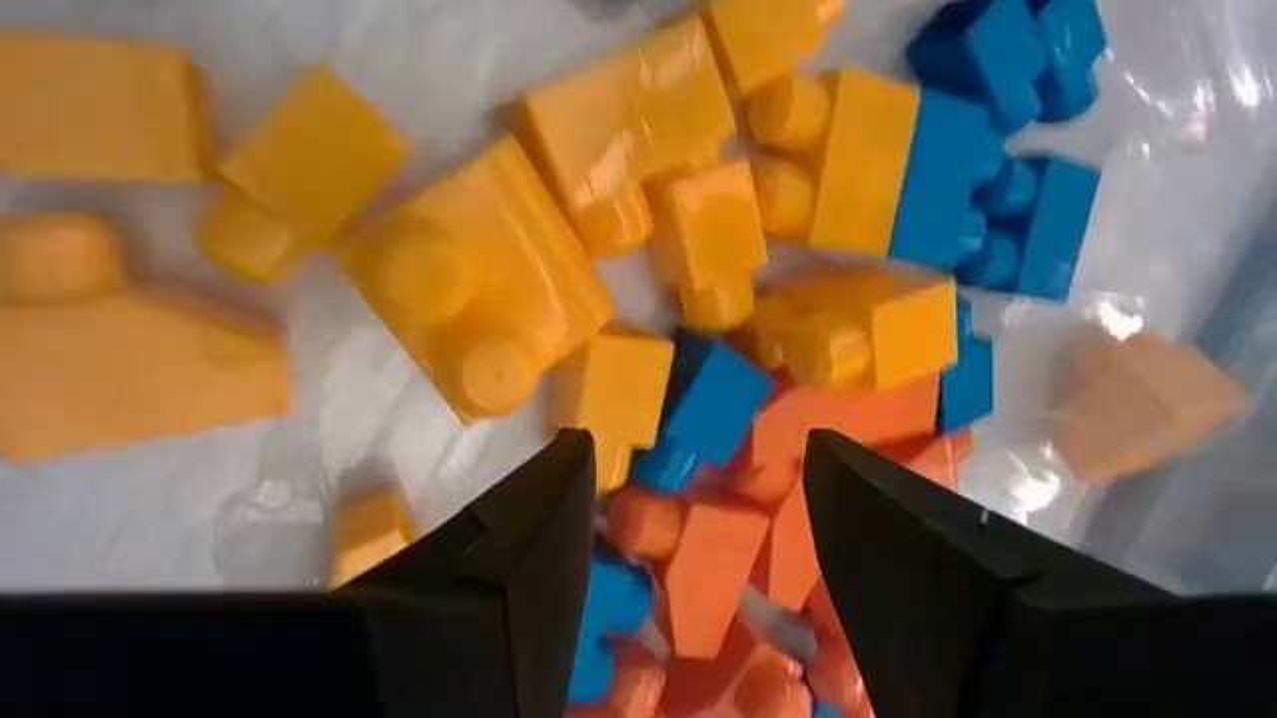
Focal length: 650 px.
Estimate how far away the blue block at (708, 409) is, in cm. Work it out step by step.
Actual span: about 5.7 cm
Opposite edges: (681, 491), (729, 347)
Span in the image = sqrt((729 - 681)^2 + (491 - 347)^2) = 152 px
Depth = focal length * actual span / span in the image = 650 * 5.7 / 152 = 24.4 cm
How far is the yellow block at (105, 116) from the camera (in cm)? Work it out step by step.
Actual span: about 3.1 cm
Opposite edges: (102, 178), (109, 40)
Span in the image = sqrt((109 - 102)^2 + (178 - 40)^2) = 138 px
Depth = focal length * actual span / span in the image = 650 * 3.1 / 138 = 14.6 cm
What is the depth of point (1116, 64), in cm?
32.7
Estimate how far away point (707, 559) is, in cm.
25.0
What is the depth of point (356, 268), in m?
0.170
